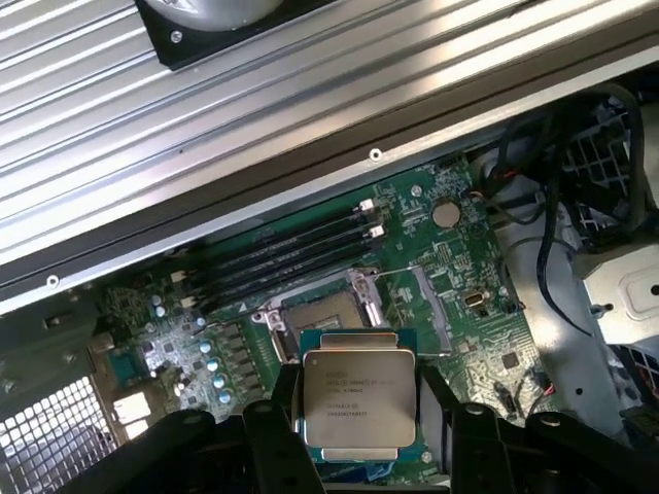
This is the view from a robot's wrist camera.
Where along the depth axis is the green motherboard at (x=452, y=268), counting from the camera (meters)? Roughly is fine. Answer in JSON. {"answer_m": 0.31}
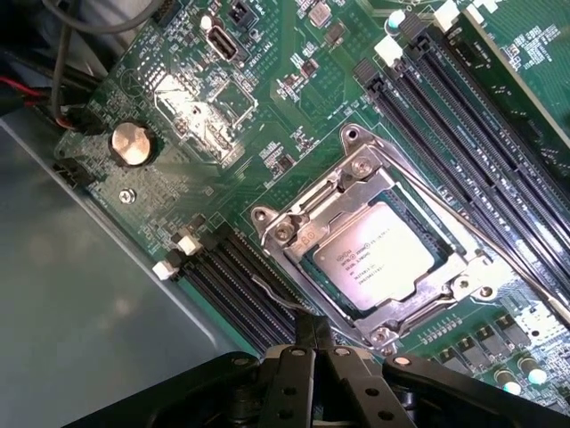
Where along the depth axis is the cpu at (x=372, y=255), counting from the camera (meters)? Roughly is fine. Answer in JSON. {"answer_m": 0.16}
